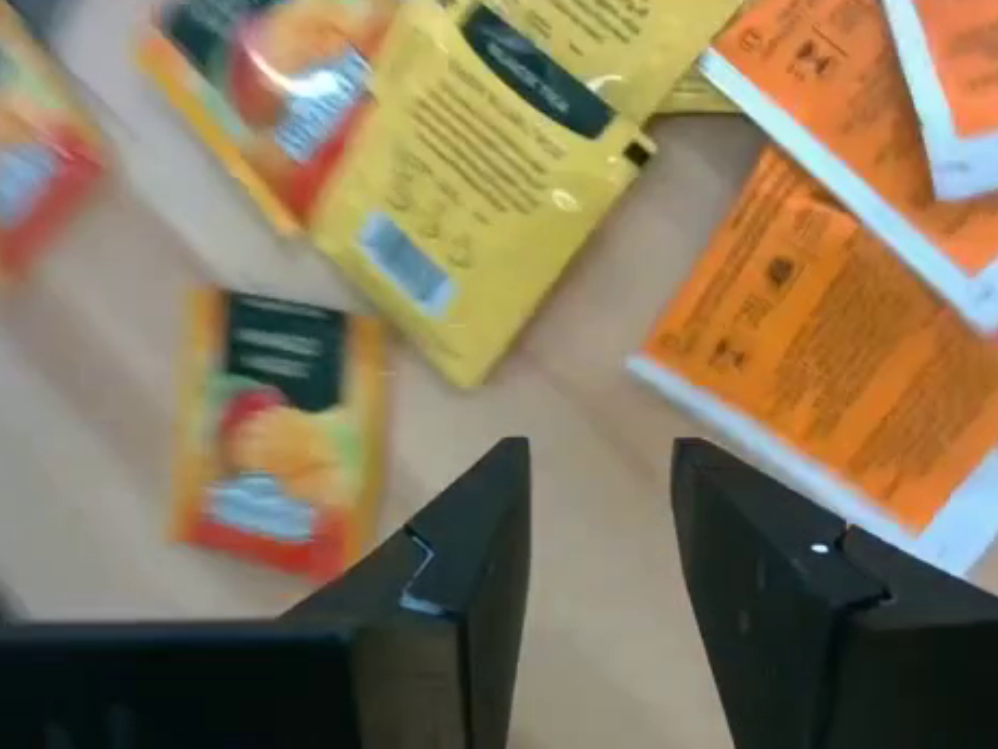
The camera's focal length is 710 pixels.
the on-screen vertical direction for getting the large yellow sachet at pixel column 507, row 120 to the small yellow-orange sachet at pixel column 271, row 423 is down
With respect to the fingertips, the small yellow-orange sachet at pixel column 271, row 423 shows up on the left side of the frame.
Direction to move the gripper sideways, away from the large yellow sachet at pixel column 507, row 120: right.
